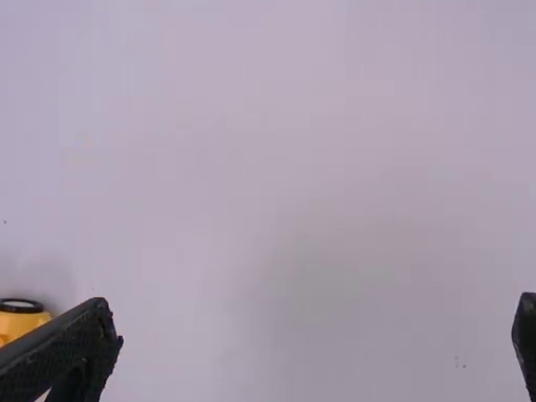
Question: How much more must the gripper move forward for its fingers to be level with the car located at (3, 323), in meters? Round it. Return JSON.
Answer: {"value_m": 0.10}

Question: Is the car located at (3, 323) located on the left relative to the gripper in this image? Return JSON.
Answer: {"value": true}

